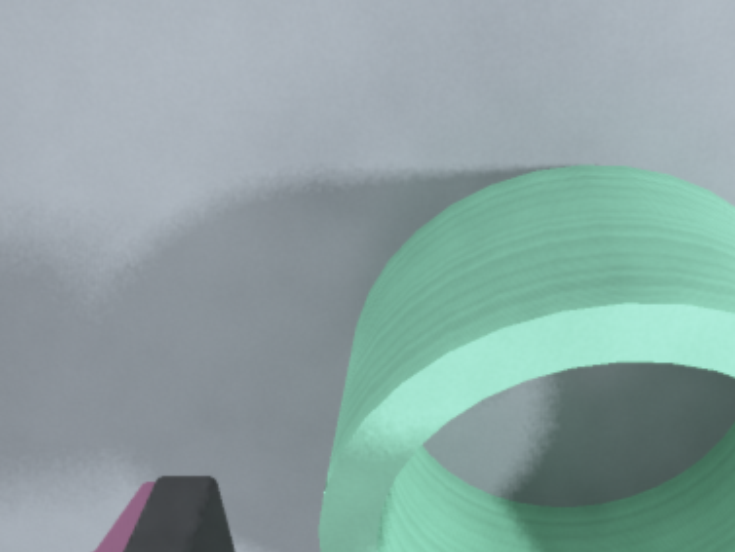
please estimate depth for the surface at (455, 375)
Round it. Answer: ~11 cm
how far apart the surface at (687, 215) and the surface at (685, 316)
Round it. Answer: ~3 cm
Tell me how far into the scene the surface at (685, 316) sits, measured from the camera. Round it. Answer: ~10 cm
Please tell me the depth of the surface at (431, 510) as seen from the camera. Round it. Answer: ~17 cm
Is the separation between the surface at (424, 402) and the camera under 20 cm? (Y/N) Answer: Y
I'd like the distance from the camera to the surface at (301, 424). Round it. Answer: ~18 cm
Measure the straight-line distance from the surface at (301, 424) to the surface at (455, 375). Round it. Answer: ~8 cm
